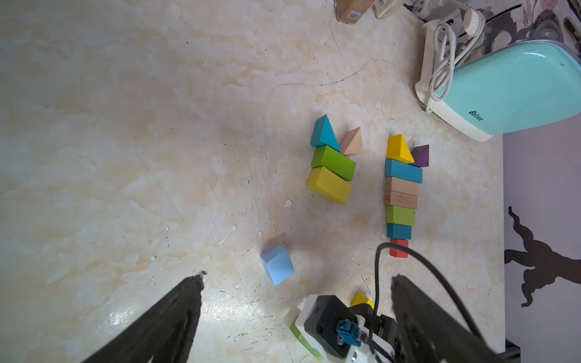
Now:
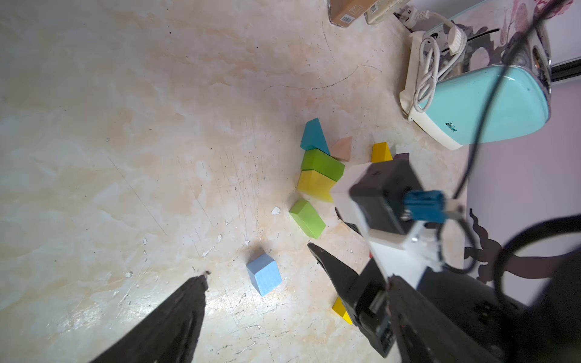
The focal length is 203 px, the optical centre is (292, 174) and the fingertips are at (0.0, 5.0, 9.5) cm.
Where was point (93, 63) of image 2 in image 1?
[124, 73]
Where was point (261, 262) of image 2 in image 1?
[274, 253]
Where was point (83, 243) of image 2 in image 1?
[116, 228]
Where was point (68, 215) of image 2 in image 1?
[104, 203]
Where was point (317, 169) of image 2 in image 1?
[327, 166]
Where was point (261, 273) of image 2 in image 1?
[274, 264]
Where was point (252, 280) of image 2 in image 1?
[266, 270]
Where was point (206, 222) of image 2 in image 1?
[221, 213]
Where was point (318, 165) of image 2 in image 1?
[328, 162]
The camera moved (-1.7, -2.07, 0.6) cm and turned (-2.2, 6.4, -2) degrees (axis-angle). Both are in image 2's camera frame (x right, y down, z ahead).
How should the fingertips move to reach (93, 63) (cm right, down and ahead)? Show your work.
Same point in image 1: (124, 73)
Lens distortion: small
Without the rotation = (124, 73) rotated by (2.2, -6.4, 2) degrees = (82, 44)
Disparity in y = 44 - 63 = -19 px
Pixels from centre = 44 - 174 = -130 px
Depth = (focal length * move down - pixels from centre * move ahead) / disparity = (203 * (-2.07) - (-130) * 0.6) / (-19) = (-420.21 - (-78)) / (-19) = -342.21 / (-19) = 18.0 cm
Right of the camera ~ -17.6 cm
Down from the camera ~ -9.2 cm
From the fingertips = (right, down, depth) - fingertips = (-17.6, -9.2, 18.0) - (0.0, 5.0, 9.5) = (-17.6, -14.2, 8.5) cm
Between the fingers? no
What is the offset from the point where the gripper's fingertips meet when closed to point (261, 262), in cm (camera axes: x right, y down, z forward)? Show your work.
Same point in image 1: (274, 253)
Lens distortion: small
Without the rotation = (274, 253) rotated by (2.2, -6.4, 2) degrees = (249, 244)
Disparity in y = 244 - 262 = -18 px
Pixels from centre = 244 - 174 = 70 px
Depth = (focal length * move down - pixels from centre * move ahead) / disparity = (203 * (-2.07) - 70 * 0.6) / (-18) = (-420.21 - 42) / (-18) = -462.21 / (-18) = 25.7 cm
Right of the camera ~ -3.9 cm
Down from the camera ~ 10.5 cm
From the fingertips = (right, down, depth) - fingertips = (-3.9, 10.5, 25.7) - (0.0, 5.0, 9.5) = (-3.9, 5.5, 16.2) cm
Between the fingers? no
